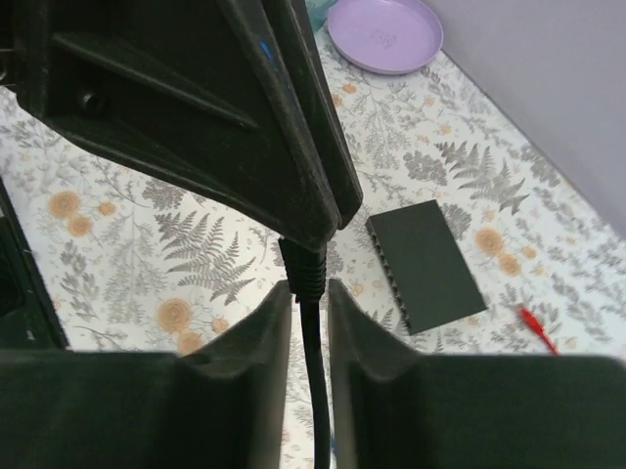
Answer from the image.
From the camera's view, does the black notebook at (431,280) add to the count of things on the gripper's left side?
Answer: no
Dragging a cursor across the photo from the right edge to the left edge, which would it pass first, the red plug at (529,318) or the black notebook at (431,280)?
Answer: the red plug
